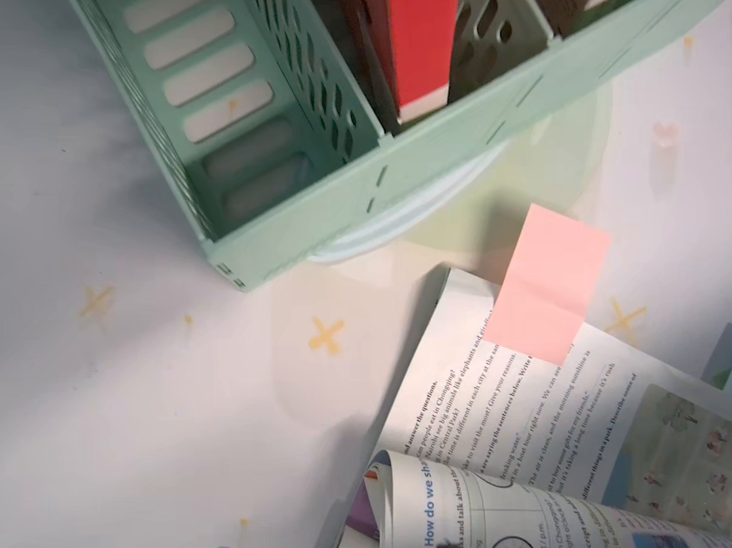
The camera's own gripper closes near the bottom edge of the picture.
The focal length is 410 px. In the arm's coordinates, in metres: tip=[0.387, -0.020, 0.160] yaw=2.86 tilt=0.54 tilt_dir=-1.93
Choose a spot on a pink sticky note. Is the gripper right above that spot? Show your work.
Pink sticky note: pixel (558, 256)
Where the gripper would land: (331, 413)
Gap right in the picture ≈ 0.142 m
Gap up in the picture ≈ 0.090 m
Picture right, in the arm's axes = (cos(yaw), sin(yaw)) = (cos(2.86), sin(2.86)) = (-0.961, 0.278)
Picture up, in the arm's axes = (-sin(yaw), cos(yaw)) = (-0.278, -0.961)
Move = gap right × picture right + gap up × picture up = 0.142 × (-0.961, 0.278) + 0.090 × (-0.278, -0.961) = (-0.161, -0.047) m
Target = tip + move = (0.387, -0.020) + (-0.161, -0.047) = (0.226, -0.067) m
Distance to move = √((-0.161)² + (-0.047)²) = 0.168 m
Lined up (within 0.02 m)? 0.168 ≥ 0.02, so no
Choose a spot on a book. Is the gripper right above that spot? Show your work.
Book: pixel (514, 441)
Where the gripper would land: (331, 413)
Gap right in the picture ≈ 0.112 m
Gap up in the picture ≈ -0.017 m
Picture right, in the arm's axes = (cos(yaw), sin(yaw)) = (cos(2.86), sin(2.86)) = (-0.961, 0.278)
Picture up, in the arm's axes = (-sin(yaw), cos(yaw)) = (-0.278, -0.961)
Move = gap right × picture right + gap up × picture up = 0.112 × (-0.961, 0.278) + (-0.017) × (-0.278, -0.961) = (-0.103, 0.047) m
Target = tip + move = (0.387, -0.020) + (-0.103, 0.047) = (0.284, 0.027) m
Distance to move = √((-0.103)² + 0.047²) = 0.113 m
Lined up (within 0.02 m)? 0.113 ≥ 0.02, so no
